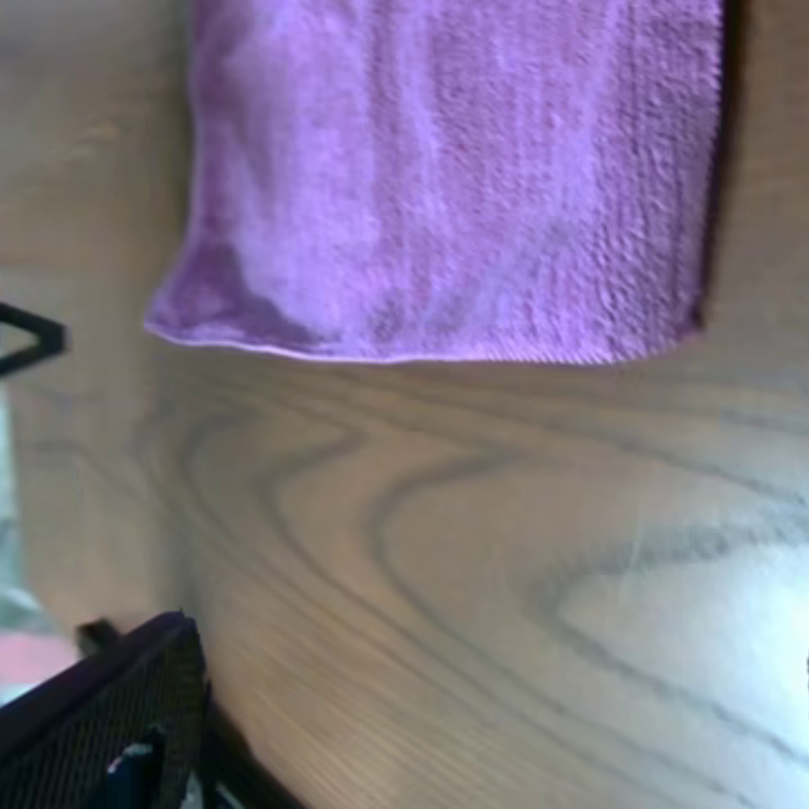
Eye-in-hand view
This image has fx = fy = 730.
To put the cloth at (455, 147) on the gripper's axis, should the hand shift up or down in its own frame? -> up
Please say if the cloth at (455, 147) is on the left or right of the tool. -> left
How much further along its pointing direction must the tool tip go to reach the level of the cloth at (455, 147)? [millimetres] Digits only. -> 174
